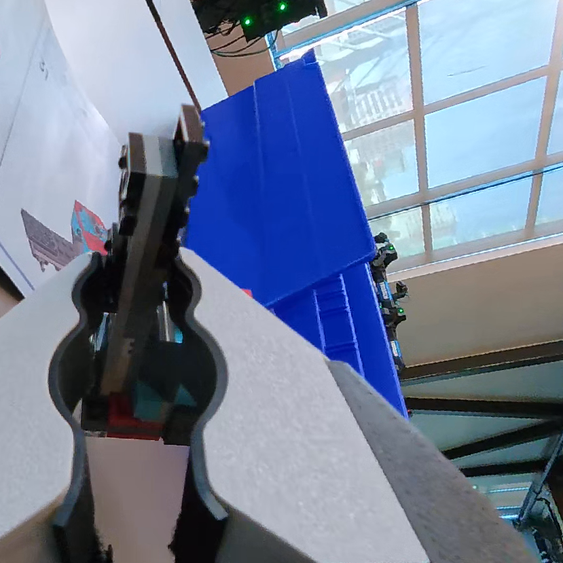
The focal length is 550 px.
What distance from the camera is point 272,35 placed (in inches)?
115.95

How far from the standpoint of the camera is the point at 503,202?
444.5cm

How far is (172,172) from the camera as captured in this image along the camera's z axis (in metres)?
0.108

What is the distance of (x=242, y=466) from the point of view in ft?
0.248

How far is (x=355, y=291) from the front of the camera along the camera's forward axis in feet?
1.848

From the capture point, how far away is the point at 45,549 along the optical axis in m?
0.063

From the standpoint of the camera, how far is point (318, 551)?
0.067 m
